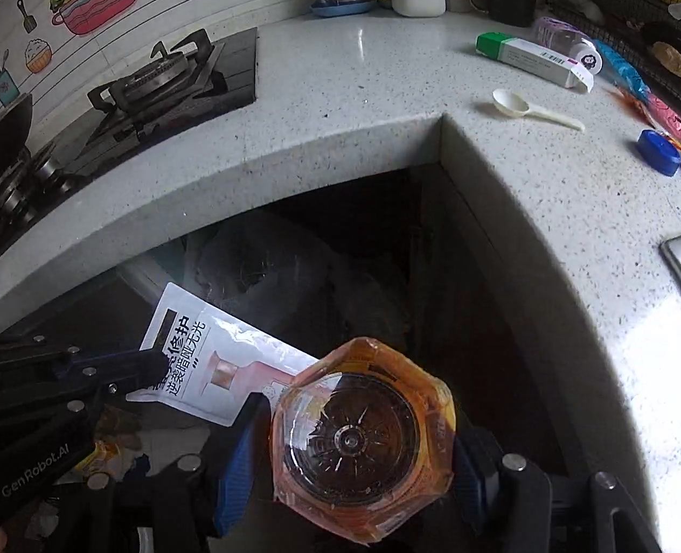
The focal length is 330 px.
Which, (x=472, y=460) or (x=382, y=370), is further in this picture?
(x=382, y=370)

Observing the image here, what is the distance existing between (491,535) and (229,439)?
0.242 ft

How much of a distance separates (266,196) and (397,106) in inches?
4.87

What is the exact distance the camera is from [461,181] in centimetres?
22.4

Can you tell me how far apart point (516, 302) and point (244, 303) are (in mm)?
387

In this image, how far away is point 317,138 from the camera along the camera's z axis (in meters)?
0.220

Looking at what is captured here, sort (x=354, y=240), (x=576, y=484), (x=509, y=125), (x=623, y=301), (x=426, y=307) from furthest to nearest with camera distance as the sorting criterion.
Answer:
(x=354, y=240)
(x=426, y=307)
(x=509, y=125)
(x=623, y=301)
(x=576, y=484)

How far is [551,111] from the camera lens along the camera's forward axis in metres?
0.203

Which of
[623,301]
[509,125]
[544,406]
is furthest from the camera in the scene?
[509,125]

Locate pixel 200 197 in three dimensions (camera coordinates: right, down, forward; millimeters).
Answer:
(-107, -62, 234)

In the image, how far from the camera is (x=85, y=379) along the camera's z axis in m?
0.105

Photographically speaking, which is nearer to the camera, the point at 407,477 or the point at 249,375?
the point at 407,477

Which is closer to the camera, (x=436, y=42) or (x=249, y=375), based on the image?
(x=249, y=375)

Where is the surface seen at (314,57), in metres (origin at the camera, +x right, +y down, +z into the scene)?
(-0.032, -0.258, 0.326)

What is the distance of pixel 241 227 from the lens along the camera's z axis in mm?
540

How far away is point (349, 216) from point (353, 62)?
296 millimetres

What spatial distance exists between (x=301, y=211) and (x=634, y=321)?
20.22 inches

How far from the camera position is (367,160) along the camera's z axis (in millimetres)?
242

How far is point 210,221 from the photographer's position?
0.255 m

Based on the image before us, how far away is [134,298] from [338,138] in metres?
0.304

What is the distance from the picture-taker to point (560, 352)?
141 mm

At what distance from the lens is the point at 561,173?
0.169m

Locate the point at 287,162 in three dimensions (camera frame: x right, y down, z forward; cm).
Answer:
(-3.8, -8.3, 23.0)
